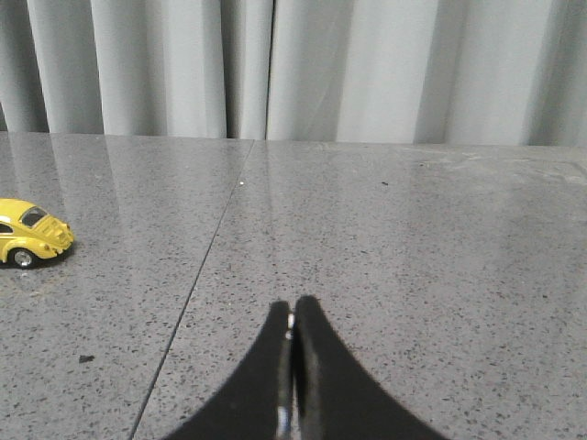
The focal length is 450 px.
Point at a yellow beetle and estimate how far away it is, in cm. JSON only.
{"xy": [33, 236], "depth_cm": 32.4}
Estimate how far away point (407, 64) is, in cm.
65.9
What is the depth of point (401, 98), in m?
0.679
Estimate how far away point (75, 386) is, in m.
0.224
